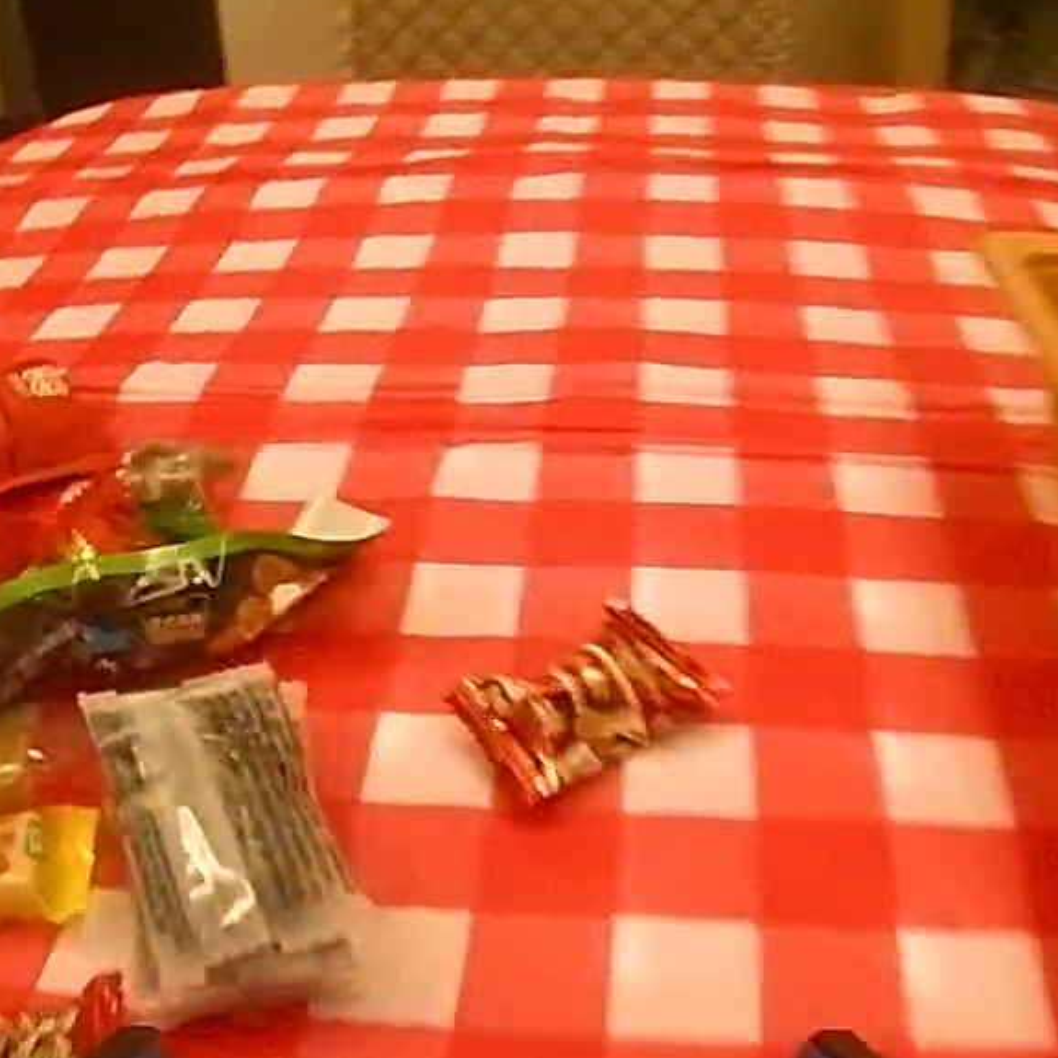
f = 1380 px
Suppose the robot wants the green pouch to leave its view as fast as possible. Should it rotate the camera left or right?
Right.
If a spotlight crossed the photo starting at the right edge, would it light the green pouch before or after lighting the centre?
After.
